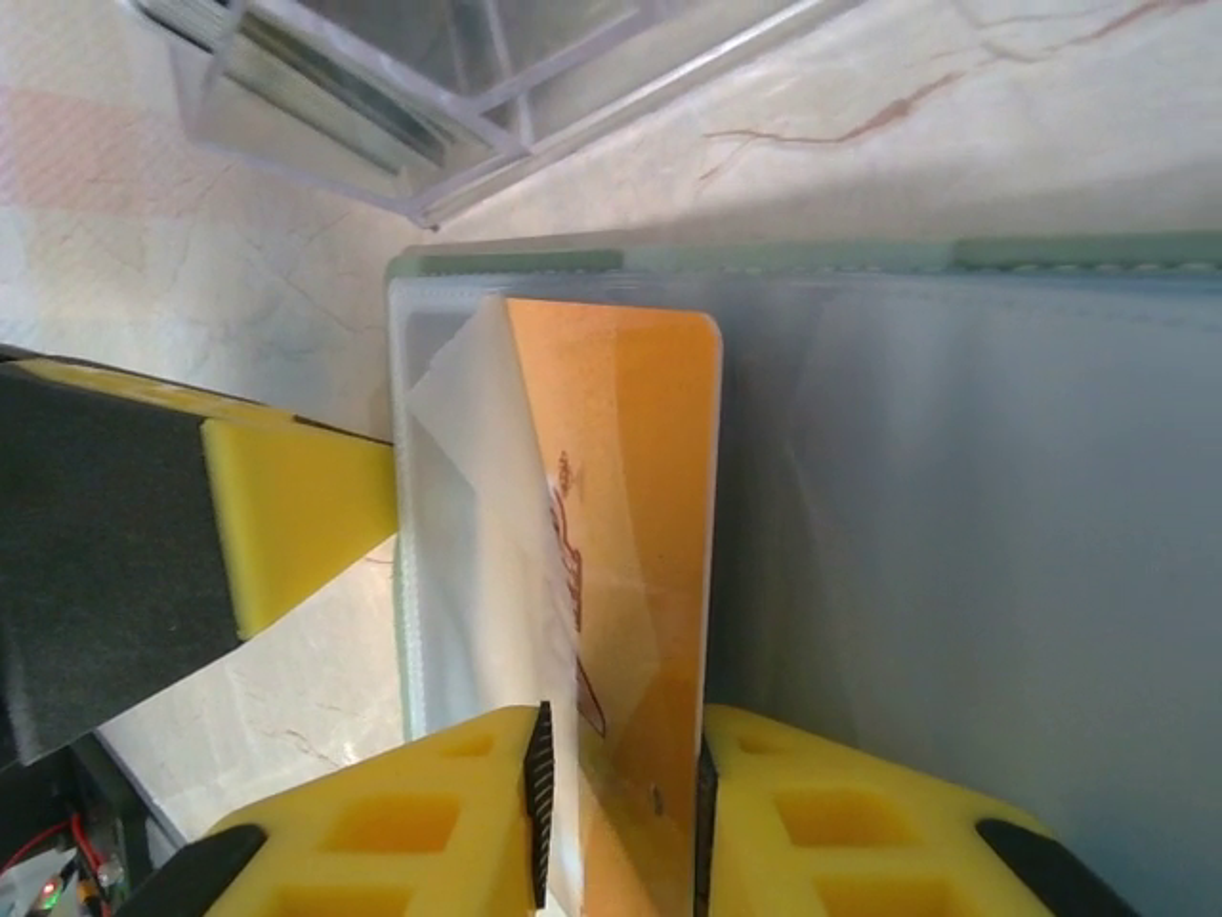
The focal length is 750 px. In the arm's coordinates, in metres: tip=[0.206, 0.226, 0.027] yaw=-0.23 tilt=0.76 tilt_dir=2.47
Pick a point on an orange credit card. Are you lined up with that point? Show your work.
Orange credit card: pixel (640, 556)
Going straight down, the gripper lands at: (614, 744)
Offset right in the image ≈ 0.007 m
Offset up in the image ≈ 0.026 m
Image right, in the arm's axes = (cos(yaw), sin(yaw)) = (cos(-0.23), sin(-0.23)) = (0.974, -0.228)
Image up, in the arm's axes = (-sin(yaw), cos(yaw)) = (0.228, 0.974)
Move = offset right × image right + offset up × image up = 0.007 × (0.974, -0.228) + 0.026 × (0.228, 0.974) = (0.013, 0.024) m
New position = tip + move = (0.206, 0.226) + (0.013, 0.024) = (0.219, 0.250) m
Length of the move = √(0.013² + 0.024²) = 0.027 m
Lined up (within 0.02 m)? 0.027 ≥ 0.02, so no
